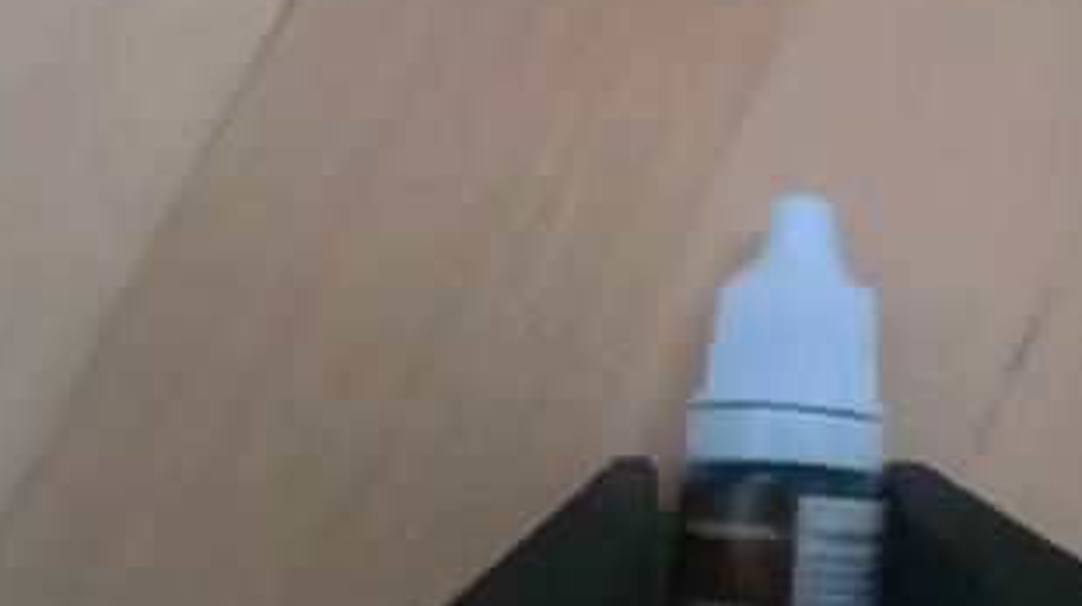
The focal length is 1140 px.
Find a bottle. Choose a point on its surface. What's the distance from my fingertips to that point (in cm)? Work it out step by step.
Where the fingertips would meet: pixel (768, 552), depth ~ 10.9 cm
Bottle: pixel (779, 548), depth ~ 9.3 cm
Forward = object depth - fingertip depth = 9.3 - 10.9 = -1.6 cm
Right of the fingertips ~ -0.1 cm
Down from the fingertips ~ -0.3 cm
Straight-line distance = sqrt(forward**2 + right**2 + down**2) = sqrt((-1.6)**2 + (-0.1)**2 + (-0.3)**2) = 1.6 cm
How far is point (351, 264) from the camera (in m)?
0.11
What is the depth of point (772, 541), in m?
0.09
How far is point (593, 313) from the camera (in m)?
0.11
